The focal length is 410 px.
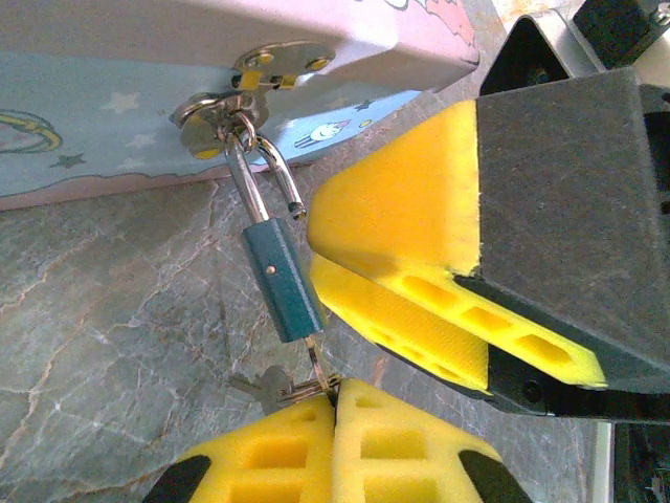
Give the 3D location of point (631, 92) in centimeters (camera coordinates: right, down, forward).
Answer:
(5.4, -2.9, 7.3)

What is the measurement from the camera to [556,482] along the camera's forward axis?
247mm

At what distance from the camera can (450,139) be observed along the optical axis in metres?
0.073

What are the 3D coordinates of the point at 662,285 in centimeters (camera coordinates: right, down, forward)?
(5.0, 0.5, 6.2)

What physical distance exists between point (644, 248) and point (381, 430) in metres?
0.050

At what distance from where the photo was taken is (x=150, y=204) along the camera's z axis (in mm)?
116

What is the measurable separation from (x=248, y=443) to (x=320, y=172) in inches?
5.00

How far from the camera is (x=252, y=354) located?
12.6cm

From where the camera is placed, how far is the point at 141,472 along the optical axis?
0.095 metres

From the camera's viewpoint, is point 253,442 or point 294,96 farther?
point 294,96

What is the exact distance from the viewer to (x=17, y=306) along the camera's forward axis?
8.8cm

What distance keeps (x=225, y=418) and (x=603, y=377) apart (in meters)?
0.091

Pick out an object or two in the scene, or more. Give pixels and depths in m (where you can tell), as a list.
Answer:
- little key (317, 367)
- pastel box (115, 136): 0.075 m
- padlock (284, 286): 0.079 m

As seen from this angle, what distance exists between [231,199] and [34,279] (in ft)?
0.202

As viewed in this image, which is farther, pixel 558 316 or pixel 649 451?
pixel 649 451

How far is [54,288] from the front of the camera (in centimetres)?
9.4

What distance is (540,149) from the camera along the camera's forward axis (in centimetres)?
7.1

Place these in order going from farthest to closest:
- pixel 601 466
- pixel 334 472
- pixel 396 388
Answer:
pixel 601 466
pixel 396 388
pixel 334 472
